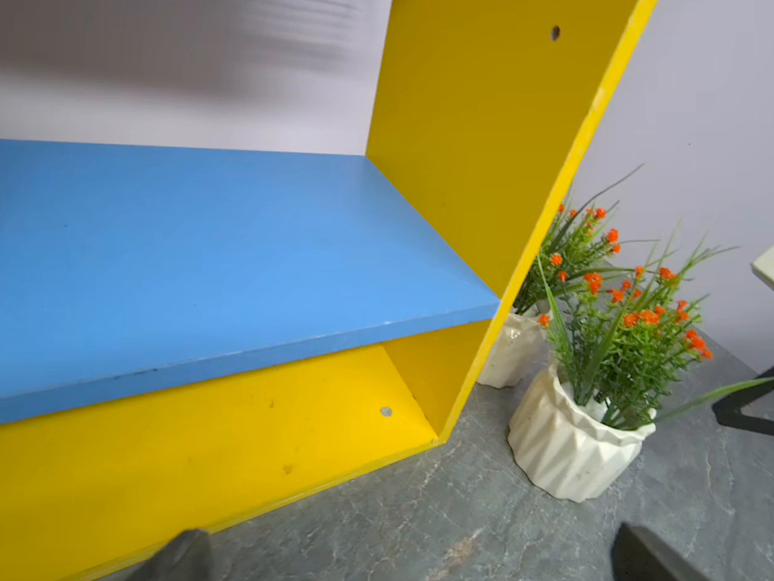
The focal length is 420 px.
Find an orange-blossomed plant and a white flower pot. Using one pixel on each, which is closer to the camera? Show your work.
Orange-blossomed plant: at (627, 342), depth ≈ 28.2 cm
White flower pot: at (520, 342), depth ≈ 37.8 cm
Depths: 28.2 < 37.8
Closer: orange-blossomed plant
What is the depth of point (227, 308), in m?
0.19
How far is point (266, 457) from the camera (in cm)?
28.6
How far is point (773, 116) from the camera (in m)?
0.54
